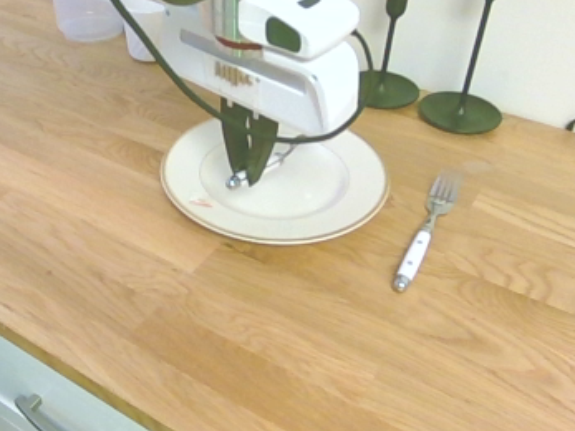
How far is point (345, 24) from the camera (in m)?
0.483
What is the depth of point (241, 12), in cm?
48.8
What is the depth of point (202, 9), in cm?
51.4
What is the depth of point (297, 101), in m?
0.527
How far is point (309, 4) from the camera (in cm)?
48.2
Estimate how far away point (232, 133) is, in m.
0.619
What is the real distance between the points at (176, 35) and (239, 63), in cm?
7.5
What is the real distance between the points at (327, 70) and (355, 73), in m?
0.035
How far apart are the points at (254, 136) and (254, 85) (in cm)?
6.1
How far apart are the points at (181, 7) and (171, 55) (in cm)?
5.5
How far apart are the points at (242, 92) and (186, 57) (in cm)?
6.9
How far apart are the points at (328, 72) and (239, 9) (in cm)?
8.2
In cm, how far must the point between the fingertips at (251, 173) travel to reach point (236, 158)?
2.5
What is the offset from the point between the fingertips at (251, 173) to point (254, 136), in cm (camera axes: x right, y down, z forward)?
-0.1, -3.1, -5.1
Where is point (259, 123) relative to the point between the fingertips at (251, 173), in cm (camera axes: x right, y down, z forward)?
0.3, -4.1, -6.5
